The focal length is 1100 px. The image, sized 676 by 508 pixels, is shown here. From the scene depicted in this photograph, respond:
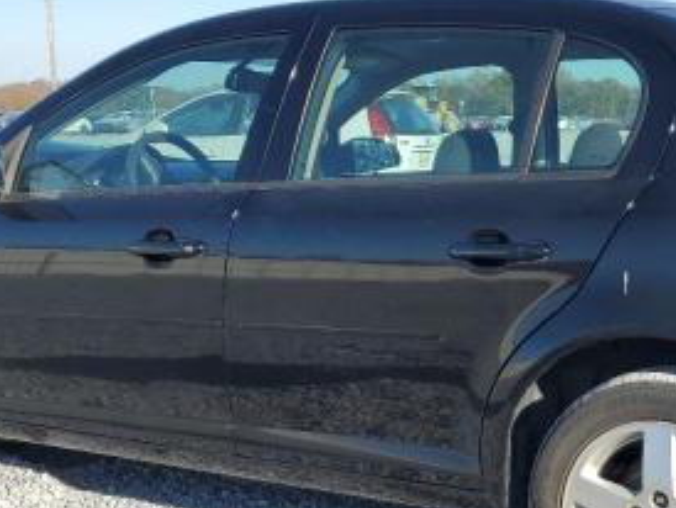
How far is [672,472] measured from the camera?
243 centimetres

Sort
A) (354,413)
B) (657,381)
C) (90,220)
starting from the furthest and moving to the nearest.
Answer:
(90,220)
(354,413)
(657,381)

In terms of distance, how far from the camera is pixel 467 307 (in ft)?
8.90

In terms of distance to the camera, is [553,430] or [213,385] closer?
[553,430]

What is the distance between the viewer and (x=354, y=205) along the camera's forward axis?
2977mm

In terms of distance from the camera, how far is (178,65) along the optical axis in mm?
3596

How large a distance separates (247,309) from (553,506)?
1027 millimetres

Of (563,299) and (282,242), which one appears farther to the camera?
(282,242)

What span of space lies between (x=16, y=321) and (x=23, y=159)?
546 millimetres

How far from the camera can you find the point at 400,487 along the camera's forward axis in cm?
292

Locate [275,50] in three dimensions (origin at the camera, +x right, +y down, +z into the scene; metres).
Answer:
(-0.18, -0.60, 3.36)

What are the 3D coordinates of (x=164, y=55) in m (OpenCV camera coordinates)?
(-0.53, -0.62, 3.60)

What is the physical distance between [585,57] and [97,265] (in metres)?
1.60

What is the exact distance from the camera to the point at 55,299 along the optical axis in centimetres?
356

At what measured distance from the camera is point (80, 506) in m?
3.82

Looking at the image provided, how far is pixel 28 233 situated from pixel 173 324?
69cm

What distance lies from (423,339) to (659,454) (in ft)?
2.22

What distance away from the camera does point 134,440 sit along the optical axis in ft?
11.4

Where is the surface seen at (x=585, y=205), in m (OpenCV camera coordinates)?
(0.60, -0.12, 2.60)

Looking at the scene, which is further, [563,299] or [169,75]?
[169,75]

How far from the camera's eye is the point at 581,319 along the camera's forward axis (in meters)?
2.54

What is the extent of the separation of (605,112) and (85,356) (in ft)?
5.86

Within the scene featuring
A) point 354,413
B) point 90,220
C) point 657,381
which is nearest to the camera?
point 657,381
